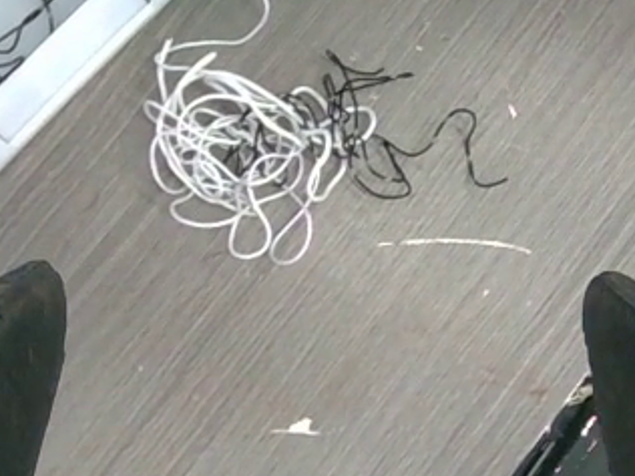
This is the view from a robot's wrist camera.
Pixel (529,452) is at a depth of 446mm.
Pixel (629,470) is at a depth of 126mm.
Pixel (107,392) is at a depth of 425mm.
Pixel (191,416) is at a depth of 429mm.
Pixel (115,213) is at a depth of 423mm.
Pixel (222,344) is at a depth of 429mm.
